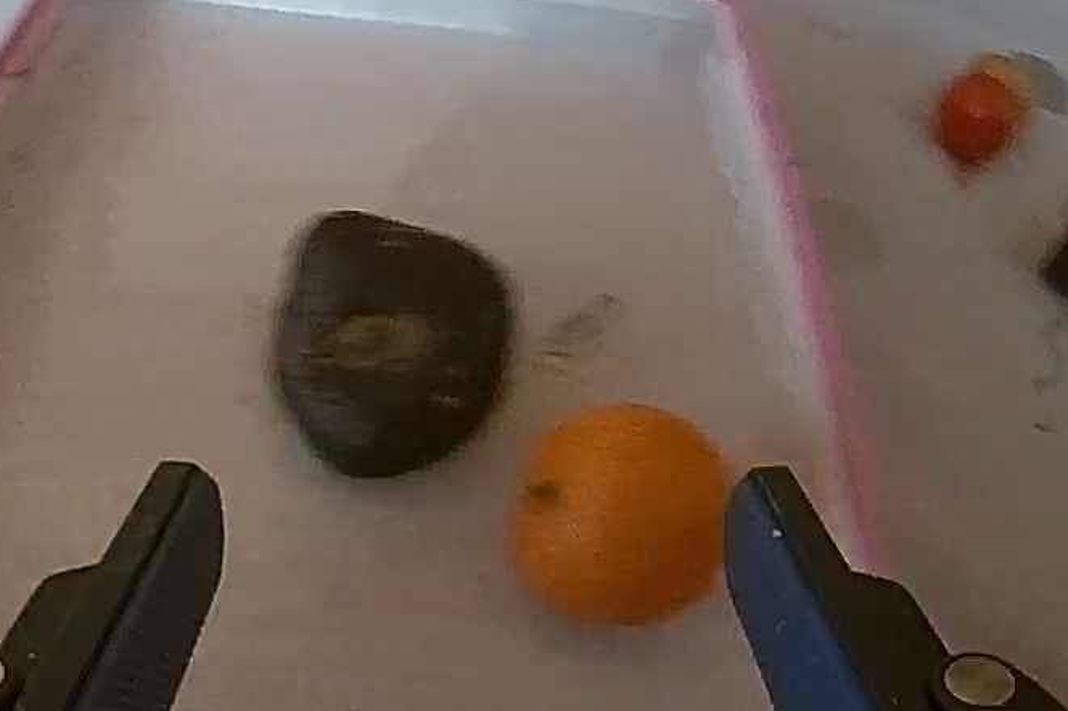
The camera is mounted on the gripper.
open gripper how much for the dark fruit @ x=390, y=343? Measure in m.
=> 0.044 m
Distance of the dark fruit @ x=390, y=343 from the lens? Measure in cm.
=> 17.5 cm
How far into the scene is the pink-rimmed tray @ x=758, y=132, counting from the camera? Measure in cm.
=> 23.5 cm
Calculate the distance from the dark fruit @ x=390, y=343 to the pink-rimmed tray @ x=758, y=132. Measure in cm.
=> 11.3 cm
